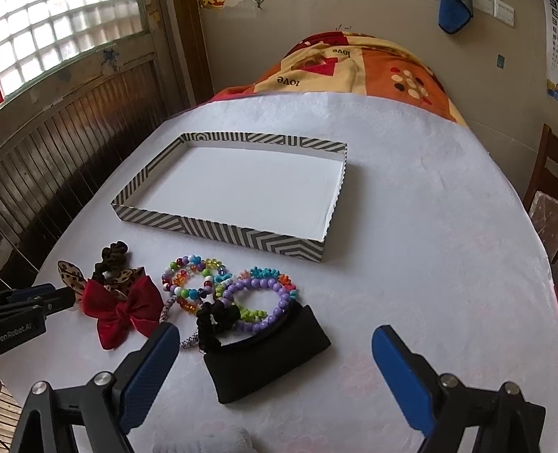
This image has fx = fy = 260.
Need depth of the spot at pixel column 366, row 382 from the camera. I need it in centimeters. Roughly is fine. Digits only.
19
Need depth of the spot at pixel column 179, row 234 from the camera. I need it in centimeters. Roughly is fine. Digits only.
33
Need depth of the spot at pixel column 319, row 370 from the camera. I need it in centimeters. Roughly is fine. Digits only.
20
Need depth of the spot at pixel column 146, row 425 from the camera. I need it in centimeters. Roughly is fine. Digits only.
16
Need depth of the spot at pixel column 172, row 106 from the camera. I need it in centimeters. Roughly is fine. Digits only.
76
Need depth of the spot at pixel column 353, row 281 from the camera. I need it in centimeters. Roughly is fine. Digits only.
27
